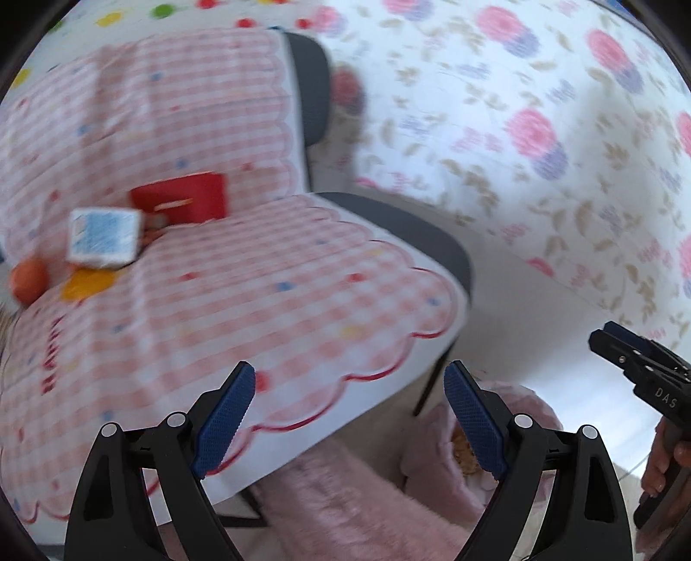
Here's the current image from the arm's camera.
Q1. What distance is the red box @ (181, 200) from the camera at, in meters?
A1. 0.31 m

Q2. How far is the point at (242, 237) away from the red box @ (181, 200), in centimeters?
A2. 12 cm

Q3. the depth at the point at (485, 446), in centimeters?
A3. 7 cm

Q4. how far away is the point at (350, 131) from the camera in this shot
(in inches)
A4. 25 in

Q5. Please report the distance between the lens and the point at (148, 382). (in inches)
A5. 6 in

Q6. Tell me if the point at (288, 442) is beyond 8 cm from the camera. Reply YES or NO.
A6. YES

